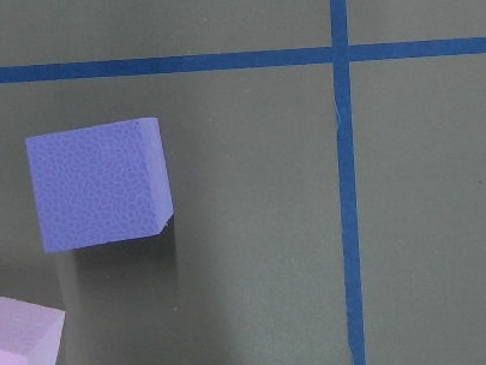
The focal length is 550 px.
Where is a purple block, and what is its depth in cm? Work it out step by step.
Pixel: (100, 178)
Opposite edges: (91, 128), (110, 240)
Size in pixels = √((110 - 91)² + (240 - 128)²) = 114 px
Physical size ≈ 5.9 cm
Depth = focal length × physical size / size in pixels = 550 × 5.9 / 114 = 28.5 cm
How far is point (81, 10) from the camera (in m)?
0.34
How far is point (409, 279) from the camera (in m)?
0.34
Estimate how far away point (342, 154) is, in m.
0.34
